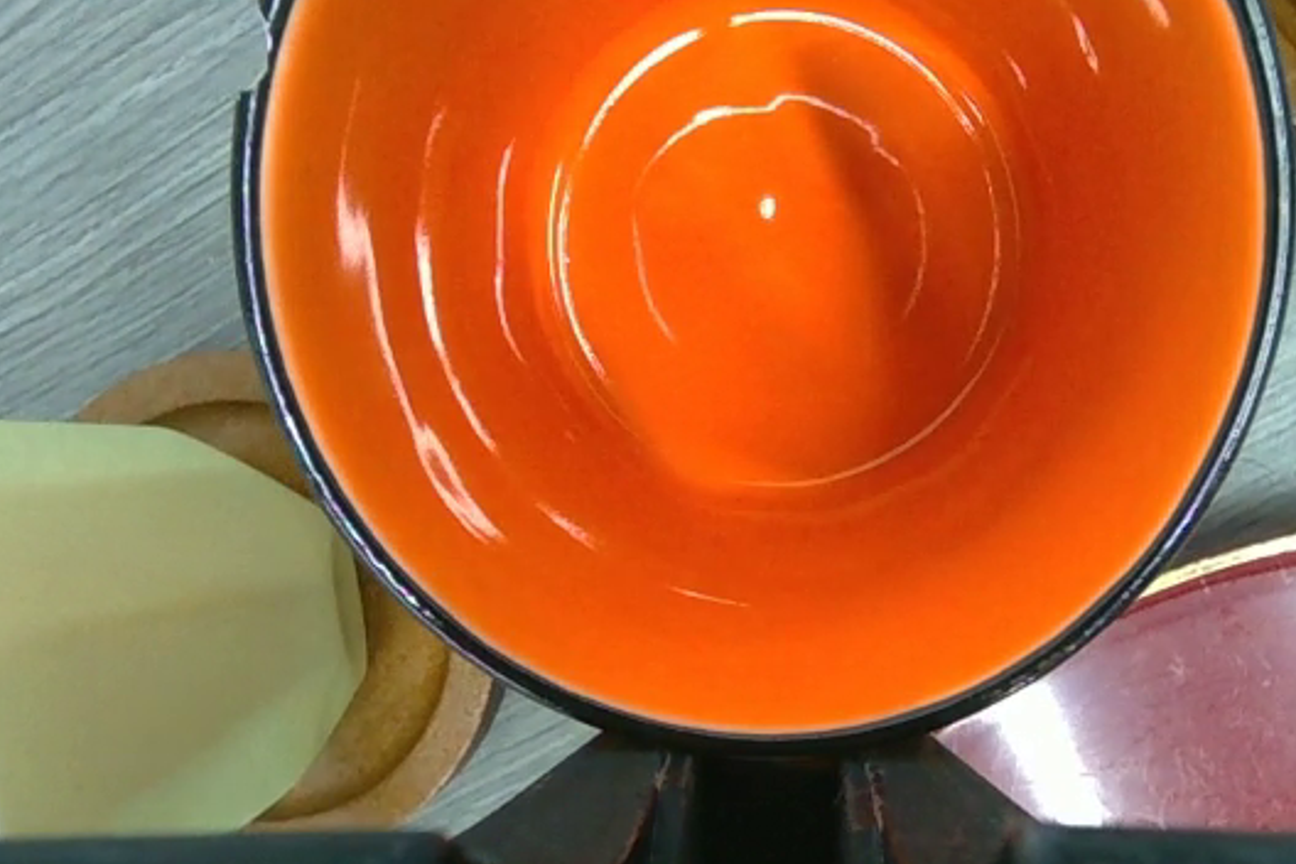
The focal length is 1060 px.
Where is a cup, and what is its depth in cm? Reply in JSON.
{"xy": [767, 244], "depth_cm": 12.8}
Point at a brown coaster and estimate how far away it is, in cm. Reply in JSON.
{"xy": [413, 722], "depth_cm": 22.2}
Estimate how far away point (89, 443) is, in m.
0.16
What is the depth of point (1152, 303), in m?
0.10
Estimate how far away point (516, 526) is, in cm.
10.7
